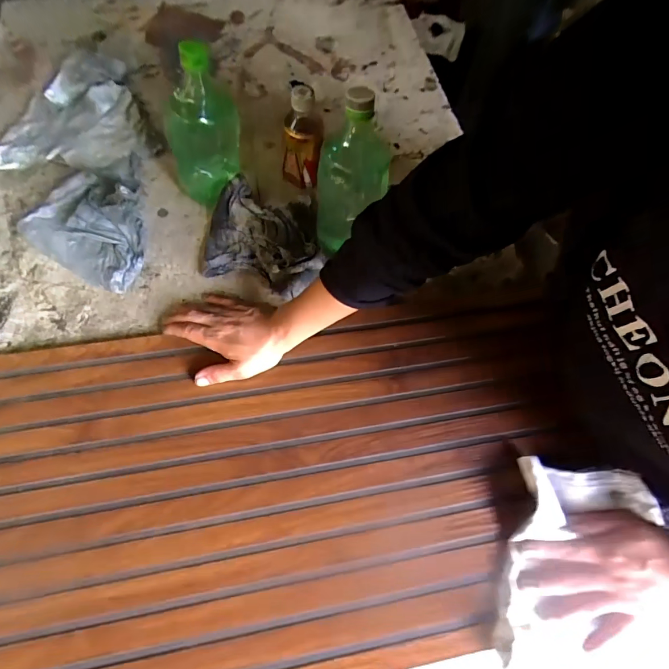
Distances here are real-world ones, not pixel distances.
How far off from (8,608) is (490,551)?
18.24 inches

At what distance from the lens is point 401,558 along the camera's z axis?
381mm

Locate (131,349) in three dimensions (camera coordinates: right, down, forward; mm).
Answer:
(-242, 17, 449)

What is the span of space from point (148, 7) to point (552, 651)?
1.20 metres

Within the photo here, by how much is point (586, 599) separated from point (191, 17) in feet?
3.61

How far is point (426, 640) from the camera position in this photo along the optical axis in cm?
35.5

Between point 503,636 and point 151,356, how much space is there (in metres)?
0.47

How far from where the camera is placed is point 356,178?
0.42 meters

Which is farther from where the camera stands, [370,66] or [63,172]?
[370,66]

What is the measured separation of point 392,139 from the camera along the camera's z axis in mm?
658

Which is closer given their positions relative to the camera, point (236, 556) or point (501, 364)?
point (236, 556)

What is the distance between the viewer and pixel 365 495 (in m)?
0.40

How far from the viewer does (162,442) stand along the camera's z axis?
0.41 m

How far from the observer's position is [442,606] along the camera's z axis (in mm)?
367

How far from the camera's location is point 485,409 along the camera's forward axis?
0.45m

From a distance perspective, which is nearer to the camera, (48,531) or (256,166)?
(48,531)

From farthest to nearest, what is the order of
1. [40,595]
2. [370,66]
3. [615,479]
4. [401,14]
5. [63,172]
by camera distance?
[401,14]
[370,66]
[63,172]
[615,479]
[40,595]

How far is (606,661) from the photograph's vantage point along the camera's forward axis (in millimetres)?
353

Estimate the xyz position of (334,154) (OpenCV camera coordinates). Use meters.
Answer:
(0.000, -0.209, 0.438)

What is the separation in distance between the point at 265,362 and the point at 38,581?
294 millimetres

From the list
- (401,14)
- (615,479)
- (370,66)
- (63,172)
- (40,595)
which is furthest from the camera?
(401,14)

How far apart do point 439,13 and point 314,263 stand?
2.45 m

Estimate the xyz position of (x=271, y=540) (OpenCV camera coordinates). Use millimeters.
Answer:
(-64, 206, 378)
